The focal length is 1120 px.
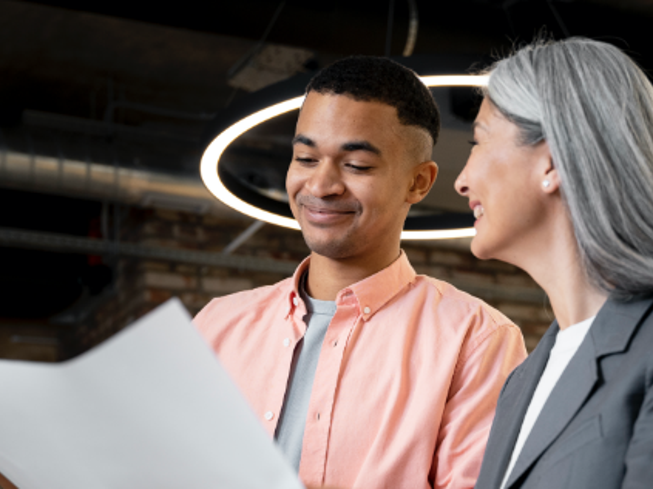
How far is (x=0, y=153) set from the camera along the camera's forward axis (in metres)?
5.32

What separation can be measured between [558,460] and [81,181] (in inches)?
182

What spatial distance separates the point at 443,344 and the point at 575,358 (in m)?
0.47

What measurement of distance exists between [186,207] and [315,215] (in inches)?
158

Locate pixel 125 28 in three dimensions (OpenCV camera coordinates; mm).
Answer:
(-936, -1009, 5278)

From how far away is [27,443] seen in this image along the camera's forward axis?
93 centimetres

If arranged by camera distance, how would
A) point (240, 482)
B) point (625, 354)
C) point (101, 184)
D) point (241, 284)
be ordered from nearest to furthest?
point (240, 482)
point (625, 354)
point (101, 184)
point (241, 284)

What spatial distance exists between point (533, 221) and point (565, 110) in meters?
0.16

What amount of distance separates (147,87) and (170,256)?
923mm

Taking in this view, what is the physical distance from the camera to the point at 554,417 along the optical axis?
3.95ft

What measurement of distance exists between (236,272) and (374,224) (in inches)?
192

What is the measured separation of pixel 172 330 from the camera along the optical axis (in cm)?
73

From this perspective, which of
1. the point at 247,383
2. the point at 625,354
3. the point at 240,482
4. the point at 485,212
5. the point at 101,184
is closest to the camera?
the point at 240,482

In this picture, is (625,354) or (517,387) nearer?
(625,354)

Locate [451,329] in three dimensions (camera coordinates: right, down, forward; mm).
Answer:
(194, 132, 1732)

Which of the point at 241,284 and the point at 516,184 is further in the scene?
the point at 241,284

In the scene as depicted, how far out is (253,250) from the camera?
6.69m

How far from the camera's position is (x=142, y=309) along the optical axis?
252 inches

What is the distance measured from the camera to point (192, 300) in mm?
6440

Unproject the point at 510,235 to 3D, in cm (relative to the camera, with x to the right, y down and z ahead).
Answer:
(23, -1, 140)

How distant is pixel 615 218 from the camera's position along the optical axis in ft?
4.01

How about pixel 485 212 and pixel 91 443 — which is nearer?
pixel 91 443

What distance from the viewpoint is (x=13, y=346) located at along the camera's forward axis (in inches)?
335
